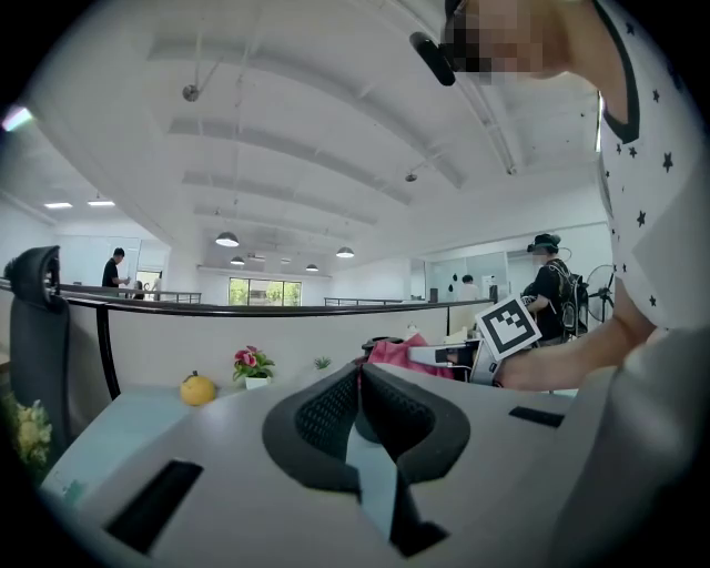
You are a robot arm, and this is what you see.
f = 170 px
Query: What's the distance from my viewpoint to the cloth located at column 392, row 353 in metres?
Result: 0.27 m
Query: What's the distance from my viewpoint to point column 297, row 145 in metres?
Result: 2.50 m
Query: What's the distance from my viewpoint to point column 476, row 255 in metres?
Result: 4.44 m
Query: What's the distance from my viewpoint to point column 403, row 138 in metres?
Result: 2.08 m
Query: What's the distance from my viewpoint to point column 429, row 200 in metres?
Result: 3.91 m
